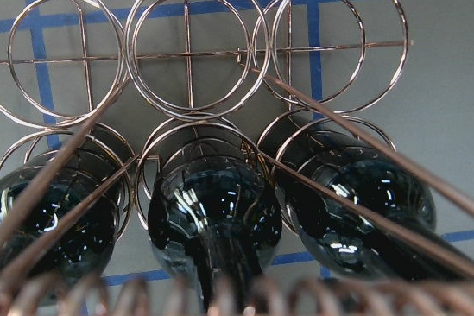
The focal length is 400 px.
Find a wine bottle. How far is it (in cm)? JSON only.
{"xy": [216, 218], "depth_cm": 17.6}
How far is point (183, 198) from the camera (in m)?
0.190
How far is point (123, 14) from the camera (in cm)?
33.4
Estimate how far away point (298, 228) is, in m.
0.242
